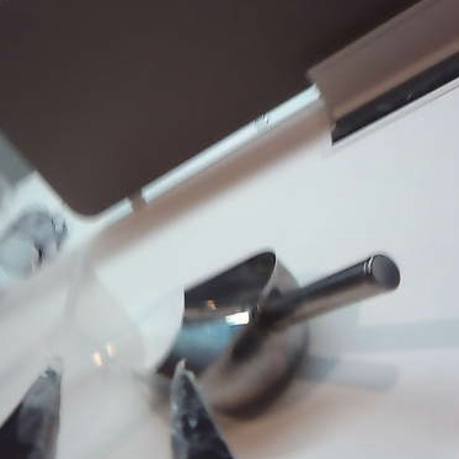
Operator: Is the tool tip left of the blurred scoop near (259, 346)? Yes or no?
Robot: Yes.
Operator: How far forward of the tool tip is the blurred scoop near (259, 346), along the tool axis?
Robot: Roughly 7 inches.
